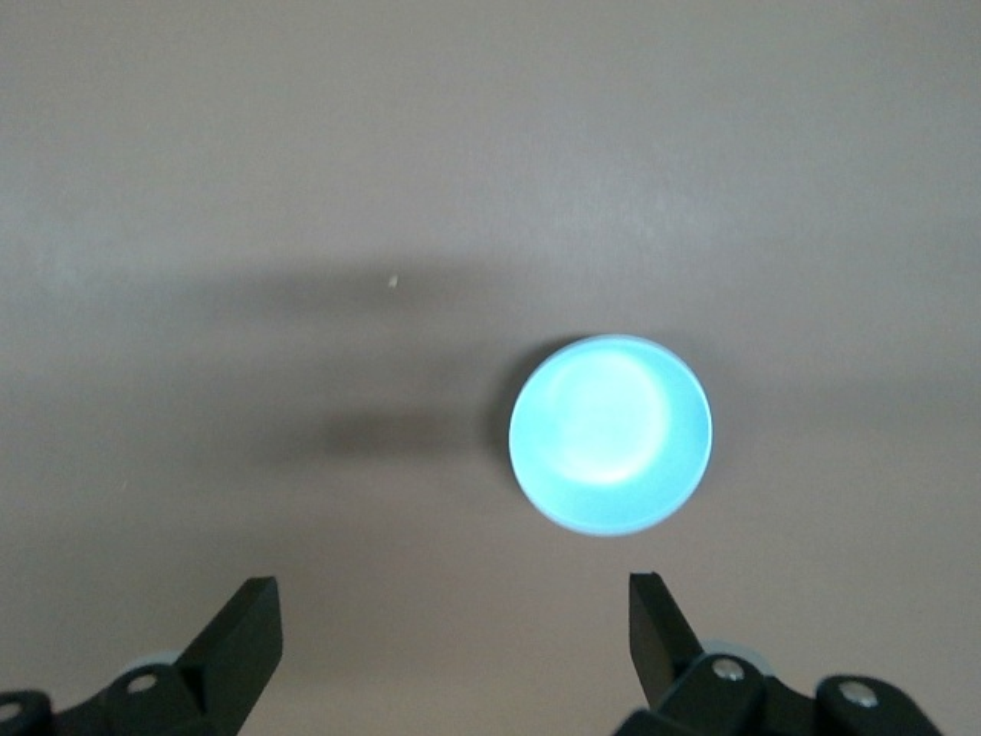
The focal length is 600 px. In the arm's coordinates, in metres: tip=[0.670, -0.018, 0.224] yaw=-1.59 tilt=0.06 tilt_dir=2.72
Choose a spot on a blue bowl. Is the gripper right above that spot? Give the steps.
Blue bowl: pixel (609, 436)
Where the gripper would land: (482, 401)
Error right in the picture ≈ 0.083 m
Error up in the picture ≈ -0.024 m
Picture right, in the arm's axes = (cos(yaw), sin(yaw)) = (cos(-1.59), sin(-1.59)) = (-0.019, -1.000)
Picture up, in the arm's axes = (-sin(yaw), cos(yaw)) = (1.000, -0.019)
Move = error right · picture right + error up · picture up = 0.083 · (-0.019, -1.000) + (-0.024) · (1.000, -0.019) = (-0.026, -0.083) m
New position = tip + move = (0.670, -0.018) + (-0.026, -0.083) = (0.644, -0.101) m
Length of the move = √((-0.026)² + (-0.083)²) = 0.087 m
Lined up (within 0.02 m)? 0.087 ≥ 0.02, so no
